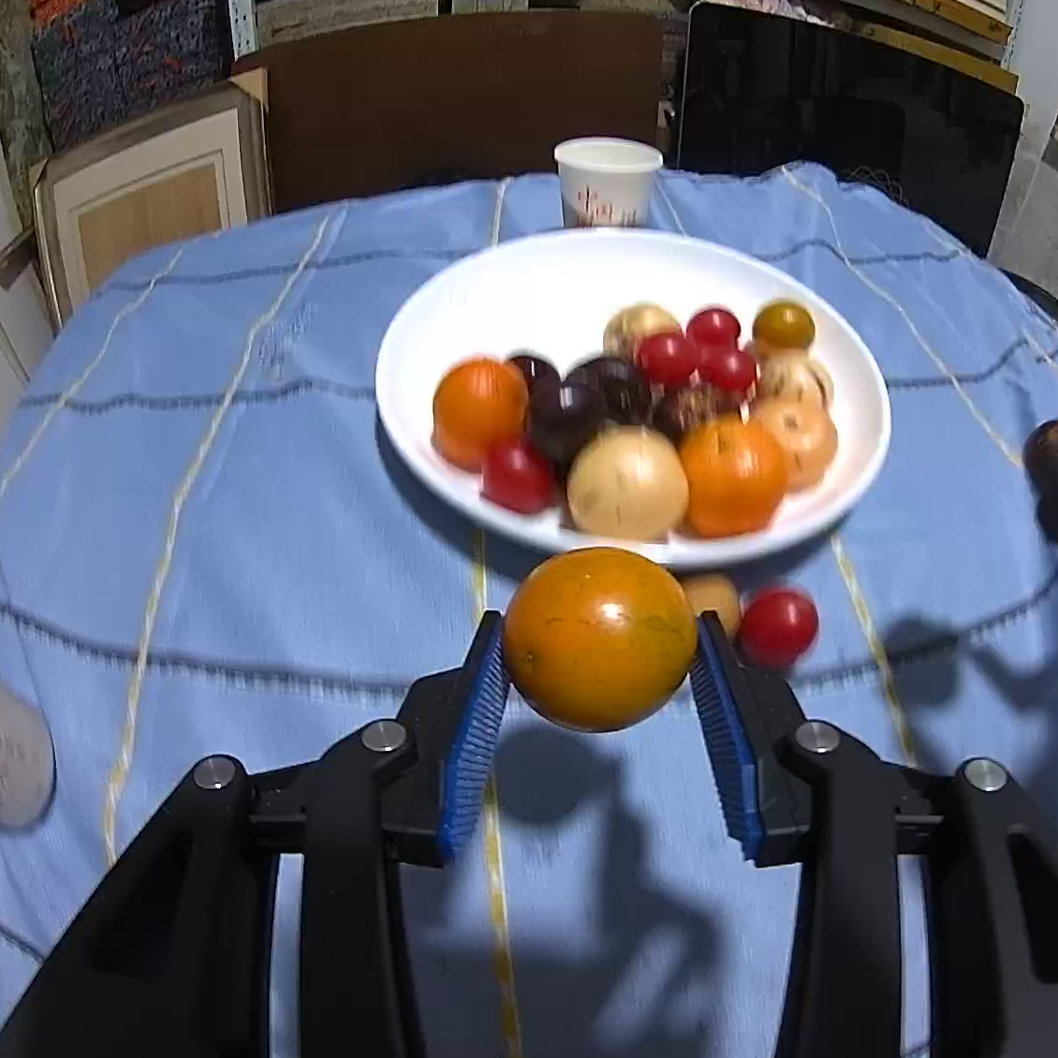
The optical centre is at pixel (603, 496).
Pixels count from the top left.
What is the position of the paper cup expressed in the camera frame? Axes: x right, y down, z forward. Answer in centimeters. (0.5, -19.6, 32.6)
